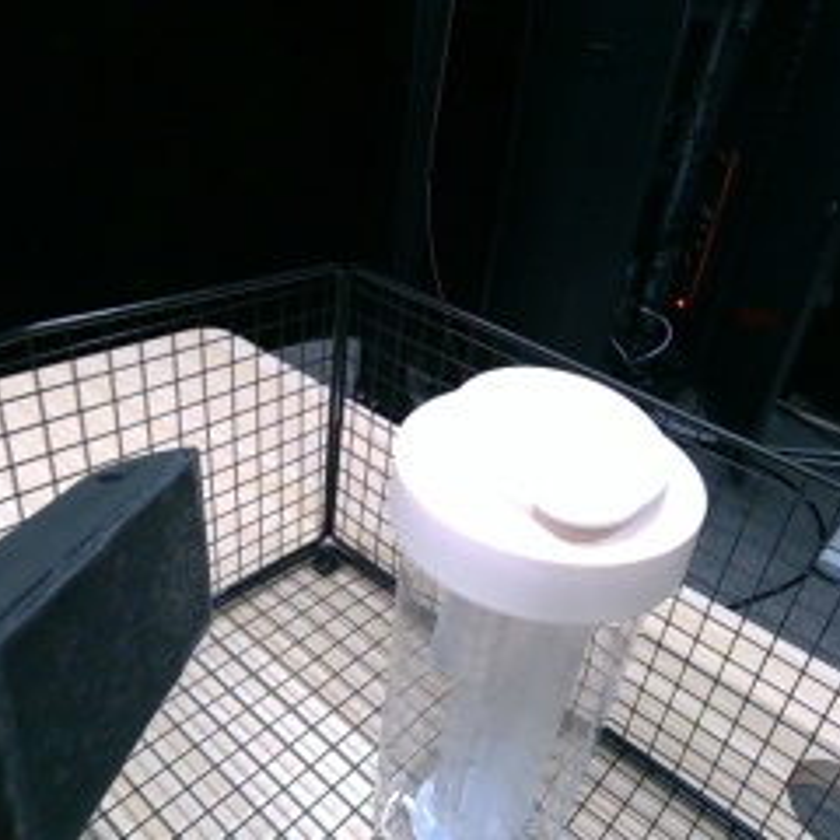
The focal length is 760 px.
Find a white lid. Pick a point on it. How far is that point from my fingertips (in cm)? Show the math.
Where the fingertips would meet: pixel (542, 464), depth ≈ 11.2 cm
White lid: pixel (547, 491), depth ≈ 17.4 cm
Forward = object depth − fingertip depth = 17.4 − 11.2 = 6.2 cm
Right of the fingertips ≈ 0.6 cm
Down from the fingertips ≈ 1.0 cm
Distance = √(forward² + right² + down²) = √(6.2² + 0.6² + 1.0²) = 6.3 cm
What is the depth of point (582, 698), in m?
0.208
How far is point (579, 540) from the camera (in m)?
0.174
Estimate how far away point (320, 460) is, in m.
0.493
